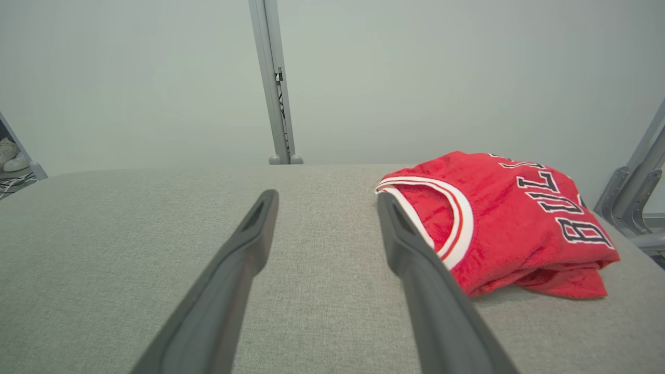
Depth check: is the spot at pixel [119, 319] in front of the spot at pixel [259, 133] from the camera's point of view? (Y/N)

Y

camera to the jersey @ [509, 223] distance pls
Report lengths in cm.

23.0 cm

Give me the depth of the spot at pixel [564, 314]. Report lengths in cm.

22.1 cm

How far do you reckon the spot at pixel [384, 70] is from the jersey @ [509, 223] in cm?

53.8 cm

